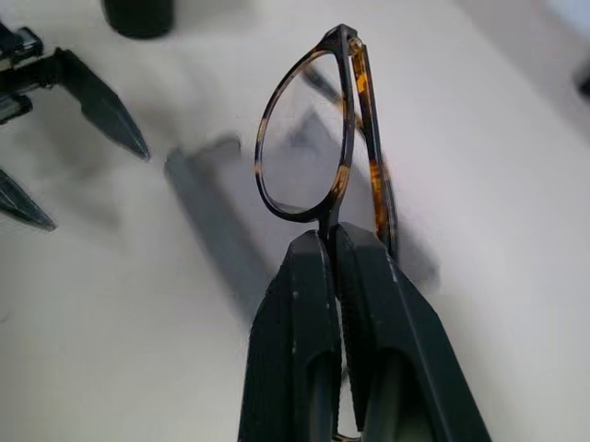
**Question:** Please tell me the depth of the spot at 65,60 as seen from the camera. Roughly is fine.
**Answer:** 21 centimeters

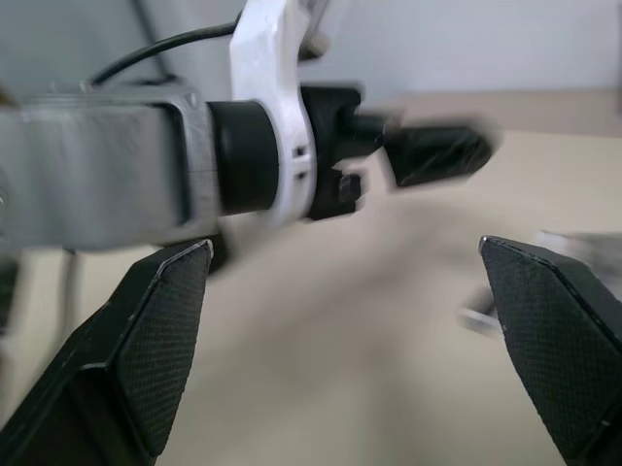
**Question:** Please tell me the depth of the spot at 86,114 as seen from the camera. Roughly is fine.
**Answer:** 11 centimeters

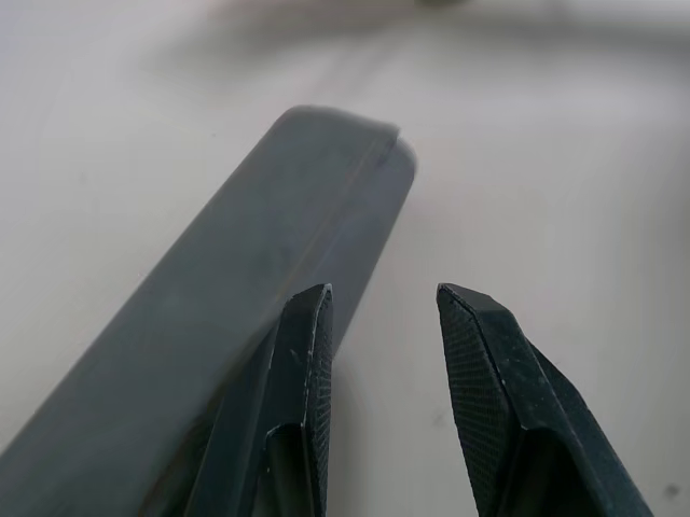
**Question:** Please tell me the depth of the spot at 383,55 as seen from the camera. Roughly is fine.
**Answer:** 25 centimeters

